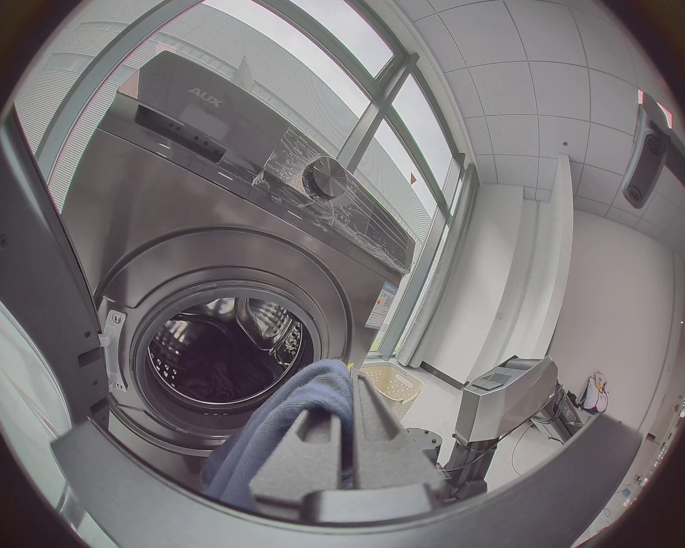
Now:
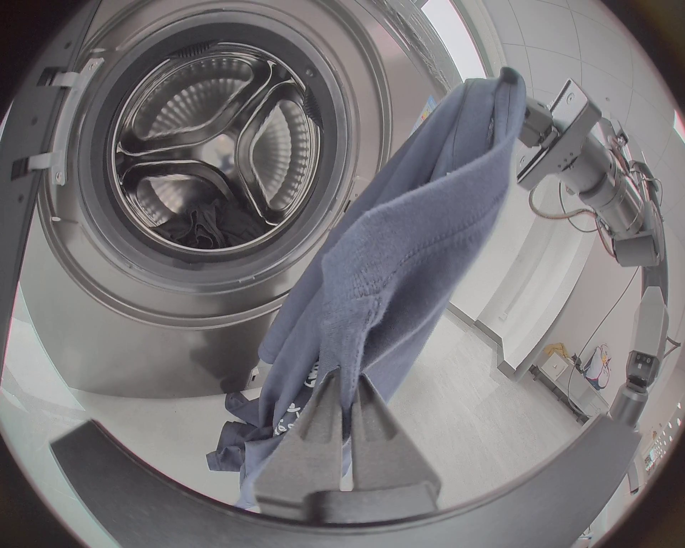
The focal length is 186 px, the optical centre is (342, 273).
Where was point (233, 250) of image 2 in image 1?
[247, 401]
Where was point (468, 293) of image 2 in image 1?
[454, 358]
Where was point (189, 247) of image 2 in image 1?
[214, 403]
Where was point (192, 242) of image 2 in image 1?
[216, 398]
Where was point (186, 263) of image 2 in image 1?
[217, 418]
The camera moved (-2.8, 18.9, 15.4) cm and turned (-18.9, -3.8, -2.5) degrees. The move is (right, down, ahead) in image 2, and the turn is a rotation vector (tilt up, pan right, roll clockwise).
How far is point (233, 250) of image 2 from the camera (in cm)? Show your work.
Match in image 1: (247, 401)
Lens distortion: too large to triangulate
Depth by eye ≈ 26.4 cm
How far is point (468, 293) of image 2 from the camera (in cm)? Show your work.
Match in image 1: (454, 358)
Lens distortion: too large to triangulate
Depth by eye ≈ 191.6 cm
